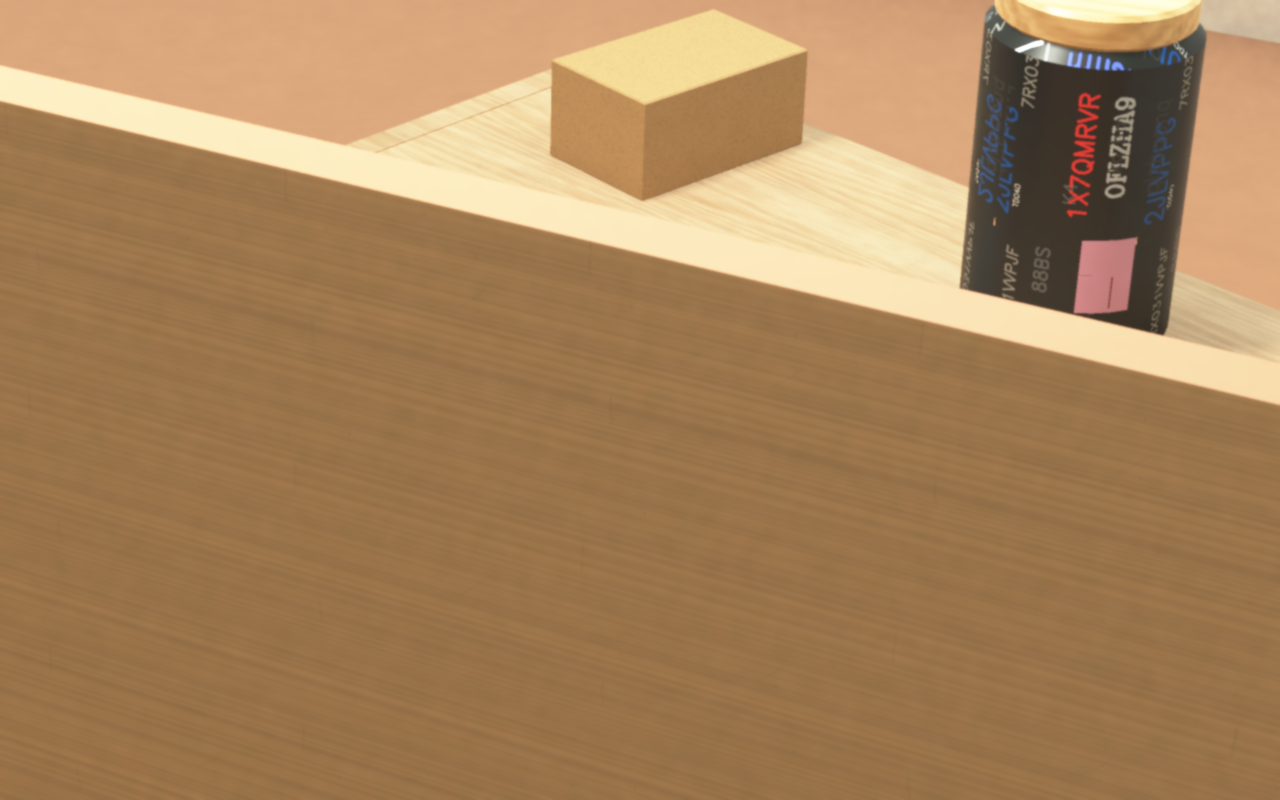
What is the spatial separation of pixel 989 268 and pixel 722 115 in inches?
7.68

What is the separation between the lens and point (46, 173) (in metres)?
0.805

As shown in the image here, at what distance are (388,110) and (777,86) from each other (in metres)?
2.675

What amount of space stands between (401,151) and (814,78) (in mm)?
2811

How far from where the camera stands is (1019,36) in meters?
1.143

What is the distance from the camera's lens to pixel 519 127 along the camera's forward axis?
1389 mm

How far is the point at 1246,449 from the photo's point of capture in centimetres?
68.1

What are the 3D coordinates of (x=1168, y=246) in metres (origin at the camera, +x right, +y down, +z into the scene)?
(0.214, -0.062, 1.183)

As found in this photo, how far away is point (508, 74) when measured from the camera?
4.108m

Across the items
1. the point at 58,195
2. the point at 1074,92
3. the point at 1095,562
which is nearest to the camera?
the point at 1095,562

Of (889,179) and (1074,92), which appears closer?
(1074,92)

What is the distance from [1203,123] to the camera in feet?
13.229

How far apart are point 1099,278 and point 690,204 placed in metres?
0.224

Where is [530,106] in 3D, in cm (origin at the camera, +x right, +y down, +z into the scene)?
(-5.3, -14.2, 141.1)

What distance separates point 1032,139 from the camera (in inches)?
45.26

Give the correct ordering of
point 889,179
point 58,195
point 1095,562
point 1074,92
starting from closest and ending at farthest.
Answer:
point 1095,562 → point 58,195 → point 1074,92 → point 889,179

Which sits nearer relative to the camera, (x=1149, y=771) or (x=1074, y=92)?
(x=1149, y=771)

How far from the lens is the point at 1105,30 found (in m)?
1.122

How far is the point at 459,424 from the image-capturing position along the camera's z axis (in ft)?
2.559

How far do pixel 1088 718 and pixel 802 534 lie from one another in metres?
0.085

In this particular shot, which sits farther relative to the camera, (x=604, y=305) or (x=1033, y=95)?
(x=1033, y=95)

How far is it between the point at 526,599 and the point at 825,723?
89mm

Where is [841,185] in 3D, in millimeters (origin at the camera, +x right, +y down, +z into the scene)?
(93, -99, 1343)
